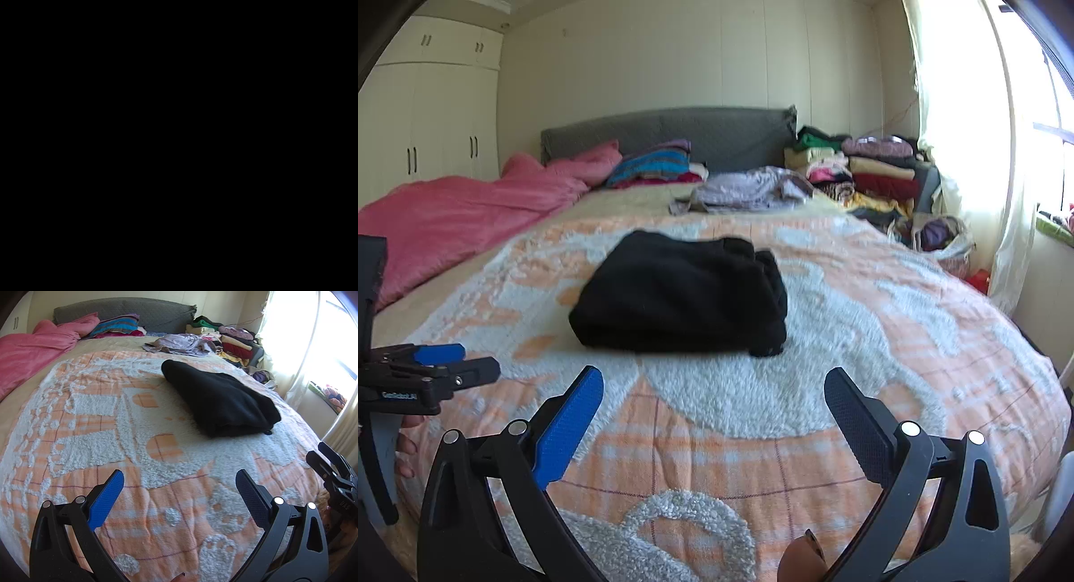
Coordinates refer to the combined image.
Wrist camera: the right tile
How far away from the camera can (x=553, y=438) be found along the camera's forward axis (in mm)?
64

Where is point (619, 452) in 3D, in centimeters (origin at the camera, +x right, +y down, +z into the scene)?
(-6.2, 10.4, 15.1)

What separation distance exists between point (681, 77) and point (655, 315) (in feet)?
7.956

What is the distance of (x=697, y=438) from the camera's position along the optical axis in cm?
16.2

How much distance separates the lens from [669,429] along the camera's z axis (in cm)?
16.7

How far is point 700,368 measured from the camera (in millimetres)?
218

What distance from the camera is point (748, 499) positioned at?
12.6 cm

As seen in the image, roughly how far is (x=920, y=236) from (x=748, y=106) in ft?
5.574

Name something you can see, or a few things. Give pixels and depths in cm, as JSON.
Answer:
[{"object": "crumpled lavender garment", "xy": [747, 192], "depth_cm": 87.4}]

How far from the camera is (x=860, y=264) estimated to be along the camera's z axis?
42.6 cm

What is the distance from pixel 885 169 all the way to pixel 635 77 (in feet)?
6.904

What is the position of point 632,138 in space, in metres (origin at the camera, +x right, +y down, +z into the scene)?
(-0.647, -1.227, 1.851)

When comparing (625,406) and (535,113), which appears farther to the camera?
(535,113)

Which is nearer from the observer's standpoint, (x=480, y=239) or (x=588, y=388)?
(x=588, y=388)

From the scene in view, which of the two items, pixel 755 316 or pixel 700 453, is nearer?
pixel 700 453

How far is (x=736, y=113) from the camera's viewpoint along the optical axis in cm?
181.5

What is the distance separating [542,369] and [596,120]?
2.397 metres

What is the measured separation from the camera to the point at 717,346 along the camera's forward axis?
235 millimetres
